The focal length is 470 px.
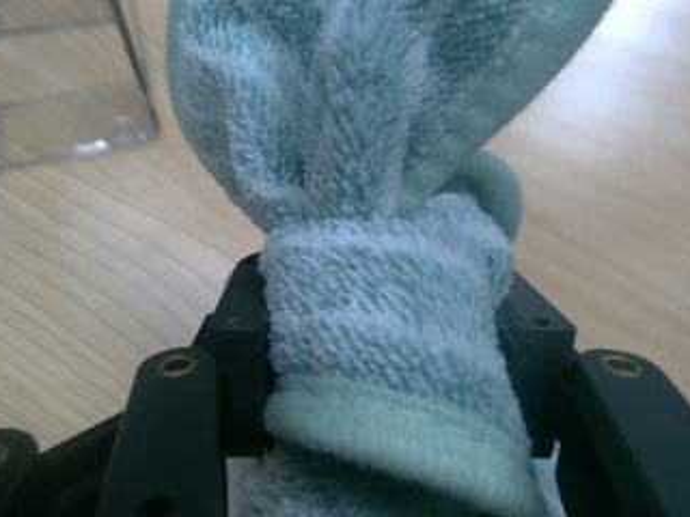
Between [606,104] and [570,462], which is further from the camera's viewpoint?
[606,104]

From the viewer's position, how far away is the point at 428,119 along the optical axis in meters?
0.074

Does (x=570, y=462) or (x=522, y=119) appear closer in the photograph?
(x=570, y=462)

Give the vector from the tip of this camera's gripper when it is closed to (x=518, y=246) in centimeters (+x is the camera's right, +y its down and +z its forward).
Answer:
(7.5, -1.2, 10.7)

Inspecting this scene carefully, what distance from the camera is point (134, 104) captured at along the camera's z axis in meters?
0.236

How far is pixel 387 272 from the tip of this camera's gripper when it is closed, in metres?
0.042

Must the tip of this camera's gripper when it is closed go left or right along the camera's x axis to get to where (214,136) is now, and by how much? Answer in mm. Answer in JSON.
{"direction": "left", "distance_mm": 28}

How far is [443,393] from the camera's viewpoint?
6.6 cm

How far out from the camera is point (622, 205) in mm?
237

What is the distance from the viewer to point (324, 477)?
2.64 inches

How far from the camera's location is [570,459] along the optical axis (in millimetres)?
71

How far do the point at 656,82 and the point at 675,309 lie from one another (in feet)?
0.490

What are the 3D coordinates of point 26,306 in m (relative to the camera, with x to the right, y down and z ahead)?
(-0.128, 0.019, 0.182)

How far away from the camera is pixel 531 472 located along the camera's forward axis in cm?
6.8

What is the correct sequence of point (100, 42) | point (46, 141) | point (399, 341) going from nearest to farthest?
point (399, 341) → point (46, 141) → point (100, 42)

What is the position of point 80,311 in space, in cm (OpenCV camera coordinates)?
(-10.6, 2.1, 18.4)

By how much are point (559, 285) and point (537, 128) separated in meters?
0.094

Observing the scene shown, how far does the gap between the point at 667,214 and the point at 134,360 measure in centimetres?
25.5

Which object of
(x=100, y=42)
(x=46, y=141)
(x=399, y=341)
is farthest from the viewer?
(x=100, y=42)

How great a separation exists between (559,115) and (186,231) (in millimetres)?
208

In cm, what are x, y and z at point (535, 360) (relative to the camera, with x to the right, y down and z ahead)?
(3.0, 1.6, 7.6)

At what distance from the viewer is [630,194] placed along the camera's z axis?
0.789ft

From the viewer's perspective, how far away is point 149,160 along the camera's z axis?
0.221 metres

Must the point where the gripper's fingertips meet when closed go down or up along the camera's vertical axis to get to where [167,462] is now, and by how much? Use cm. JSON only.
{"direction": "down", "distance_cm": 1.7}

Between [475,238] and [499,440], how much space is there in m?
0.032

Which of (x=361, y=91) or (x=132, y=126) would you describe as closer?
(x=361, y=91)
